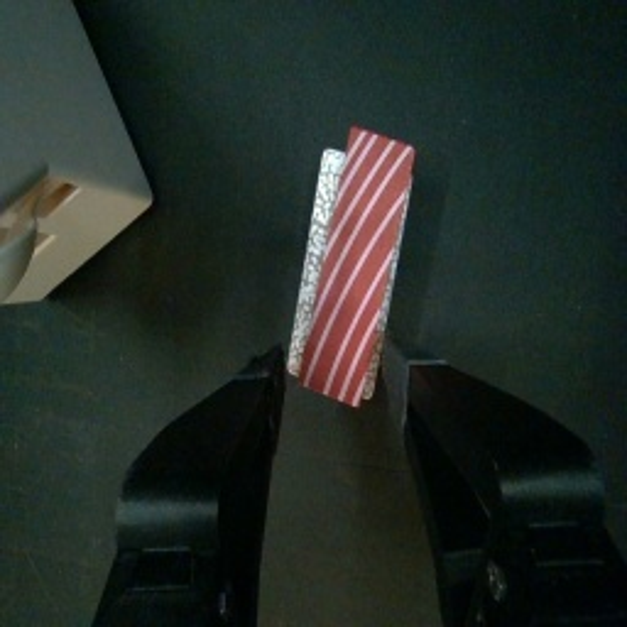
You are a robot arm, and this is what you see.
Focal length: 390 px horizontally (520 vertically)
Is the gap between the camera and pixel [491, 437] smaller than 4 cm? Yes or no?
no
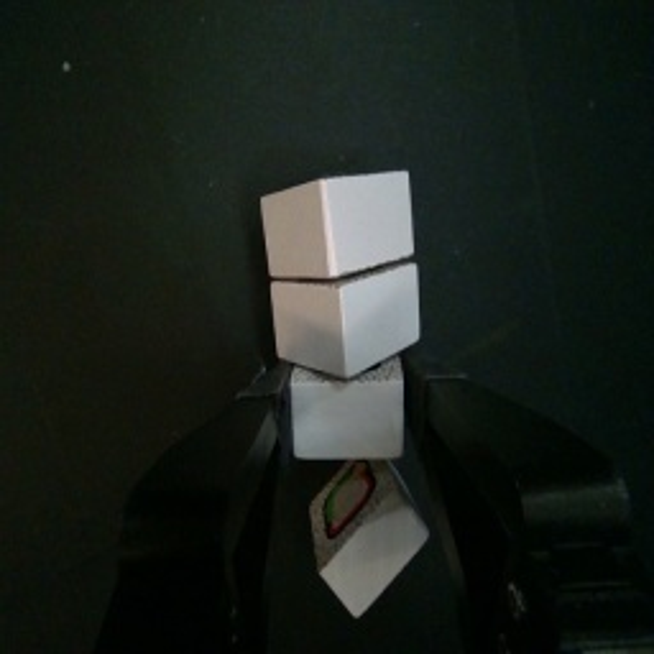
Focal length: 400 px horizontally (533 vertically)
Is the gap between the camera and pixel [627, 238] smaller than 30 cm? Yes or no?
yes
